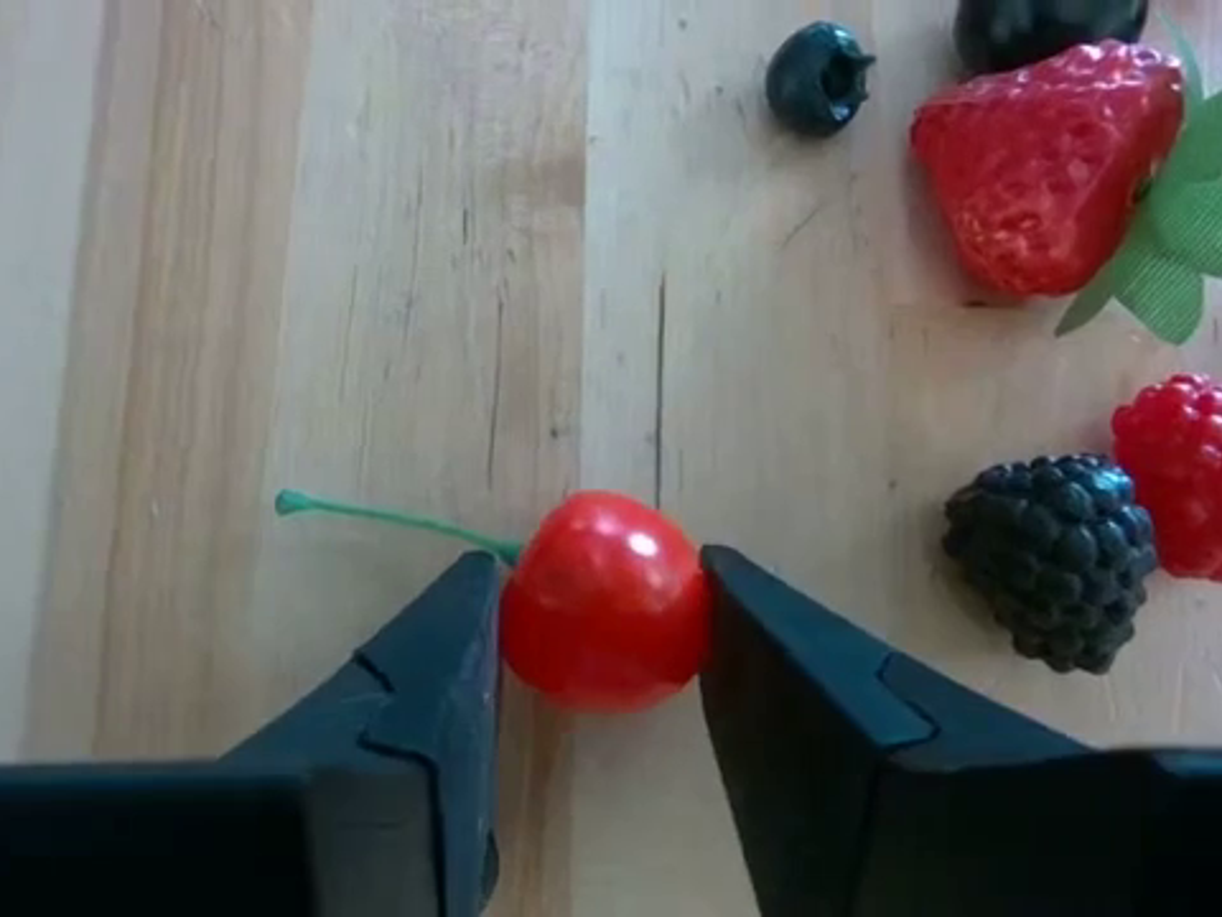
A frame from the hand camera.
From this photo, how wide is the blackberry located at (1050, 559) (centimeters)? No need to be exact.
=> 2 cm.
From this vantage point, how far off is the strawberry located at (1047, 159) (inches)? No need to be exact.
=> 4 in.
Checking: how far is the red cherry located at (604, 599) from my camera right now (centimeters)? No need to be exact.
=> 9 cm.
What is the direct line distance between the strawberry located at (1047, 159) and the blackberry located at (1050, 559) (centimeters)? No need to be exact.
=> 5 cm.
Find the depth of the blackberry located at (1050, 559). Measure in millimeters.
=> 98 mm.
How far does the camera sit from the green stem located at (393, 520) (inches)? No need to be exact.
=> 4 in.
